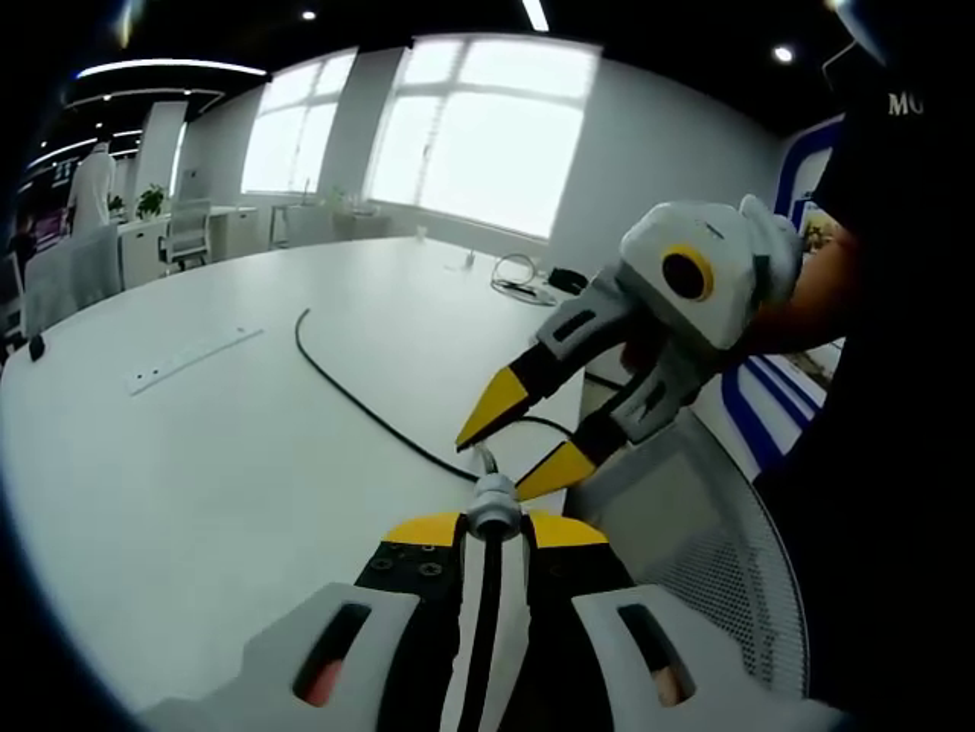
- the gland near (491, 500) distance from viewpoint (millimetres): 114
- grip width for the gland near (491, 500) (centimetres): 2
